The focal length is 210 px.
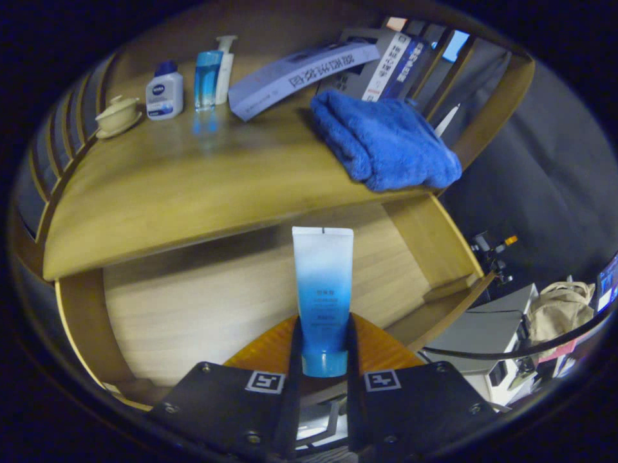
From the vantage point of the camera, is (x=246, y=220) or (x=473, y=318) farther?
(x=473, y=318)

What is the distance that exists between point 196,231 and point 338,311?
124 mm

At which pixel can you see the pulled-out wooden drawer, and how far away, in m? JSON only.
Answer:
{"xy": [193, 308], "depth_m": 0.215}

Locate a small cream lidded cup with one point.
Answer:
(118, 116)

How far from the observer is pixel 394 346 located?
0.282 feet

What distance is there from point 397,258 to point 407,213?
0.283ft

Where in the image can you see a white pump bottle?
[224,65]

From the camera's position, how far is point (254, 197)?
17.9 centimetres

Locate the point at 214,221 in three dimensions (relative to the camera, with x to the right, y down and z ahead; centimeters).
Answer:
(-7.6, -1.0, 15.7)

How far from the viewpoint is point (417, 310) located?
0.259 metres

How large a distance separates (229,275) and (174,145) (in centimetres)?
20.6

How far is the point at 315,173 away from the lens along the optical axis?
0.215 meters

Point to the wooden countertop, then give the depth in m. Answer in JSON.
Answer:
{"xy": [180, 186], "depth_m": 0.169}

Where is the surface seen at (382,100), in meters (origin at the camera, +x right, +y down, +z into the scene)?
(0.112, -0.250, 0.267)

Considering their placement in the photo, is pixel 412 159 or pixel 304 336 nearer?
pixel 304 336

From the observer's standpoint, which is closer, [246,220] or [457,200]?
[246,220]

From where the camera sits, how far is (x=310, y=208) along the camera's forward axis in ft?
0.611

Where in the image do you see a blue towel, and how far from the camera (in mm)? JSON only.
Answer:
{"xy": [385, 143], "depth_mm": 186}

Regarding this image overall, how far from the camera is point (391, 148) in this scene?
185 mm

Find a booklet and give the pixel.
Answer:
(296, 76)

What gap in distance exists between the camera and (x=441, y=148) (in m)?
0.218

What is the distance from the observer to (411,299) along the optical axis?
11.01 inches

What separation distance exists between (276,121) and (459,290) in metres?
0.381
